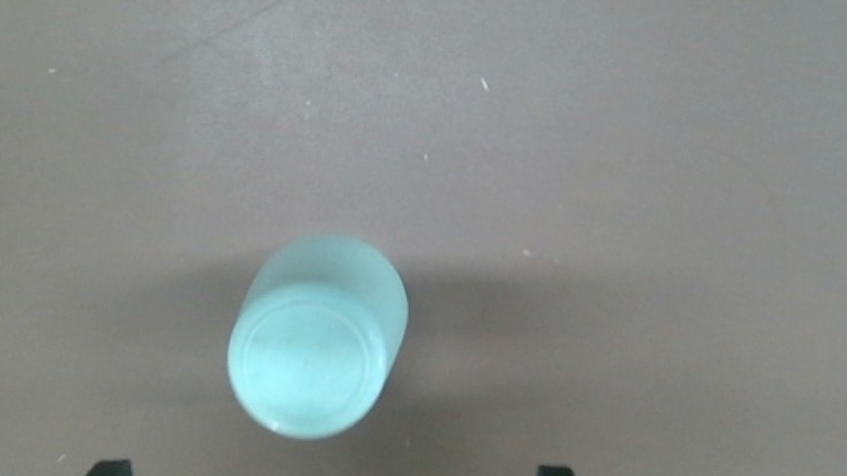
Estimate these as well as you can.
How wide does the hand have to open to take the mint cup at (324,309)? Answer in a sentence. To grasp the mint cup at (324,309), the gripper must open about 6 cm.
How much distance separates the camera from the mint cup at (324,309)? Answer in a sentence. Along the camera's viewing axis, the mint cup at (324,309) is 24 cm out.
